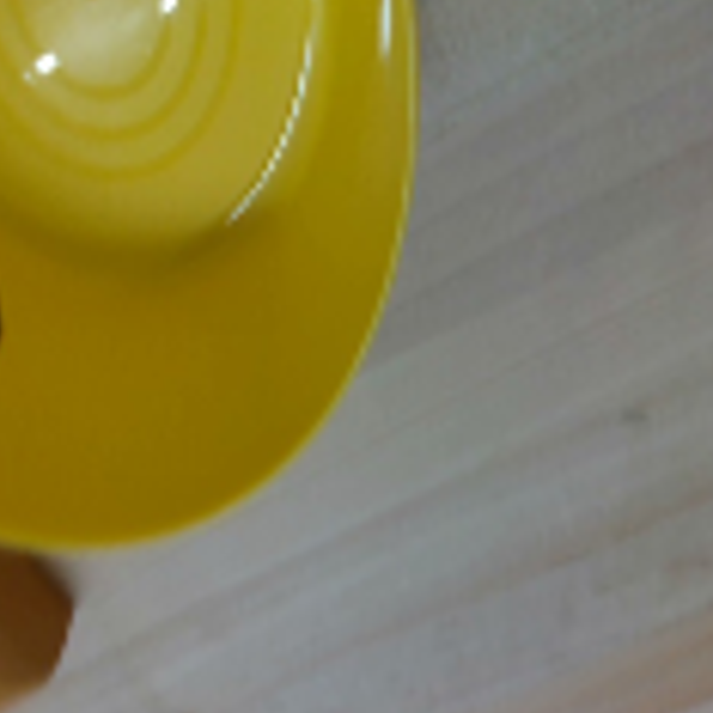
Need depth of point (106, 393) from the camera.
I'd estimate 14.9 cm.
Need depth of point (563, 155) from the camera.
I'd estimate 16.1 cm.
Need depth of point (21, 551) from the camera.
I'd estimate 19.9 cm.
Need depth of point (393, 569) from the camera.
I'd estimate 21.0 cm.
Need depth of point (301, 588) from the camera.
I'd estimate 21.1 cm.
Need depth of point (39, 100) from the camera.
I'd estimate 15.2 cm.
